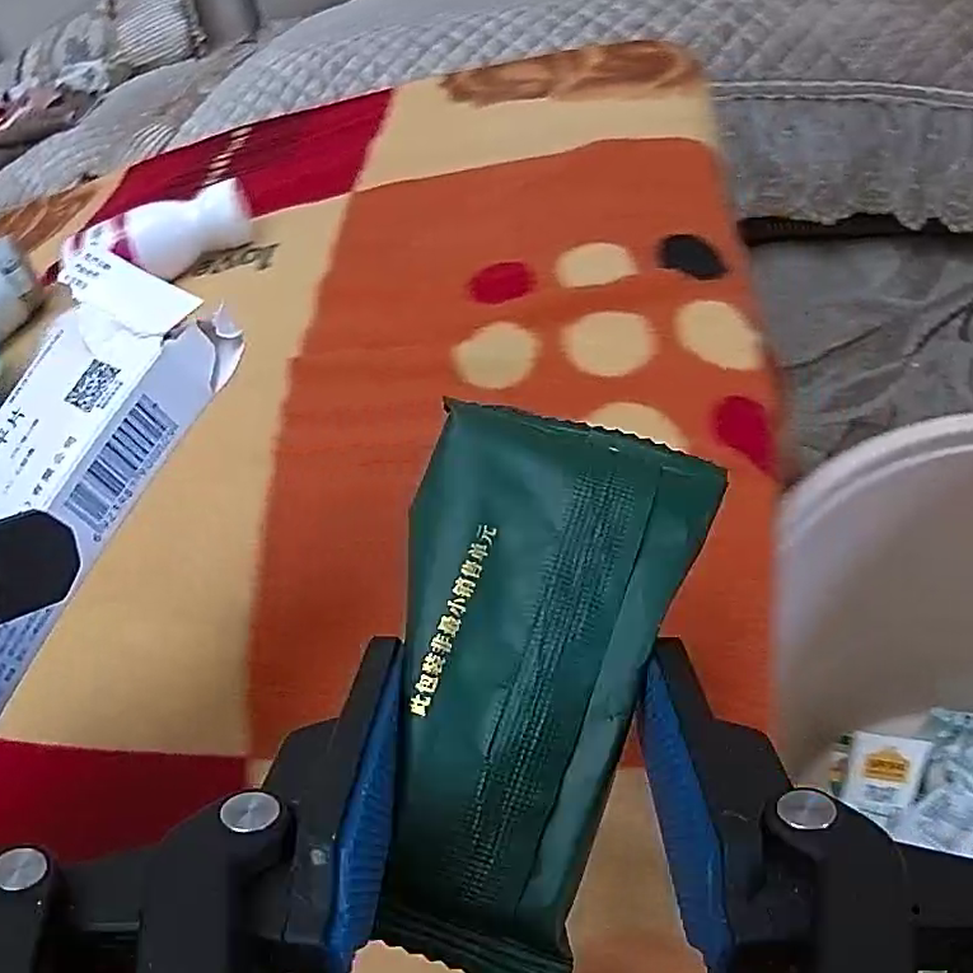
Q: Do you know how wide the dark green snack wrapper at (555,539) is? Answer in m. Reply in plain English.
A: Measured across, the dark green snack wrapper at (555,539) comes to 0.033 m.
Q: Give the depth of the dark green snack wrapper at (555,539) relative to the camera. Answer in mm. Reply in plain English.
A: The z-distance from the camera to the dark green snack wrapper at (555,539) is 114 mm.
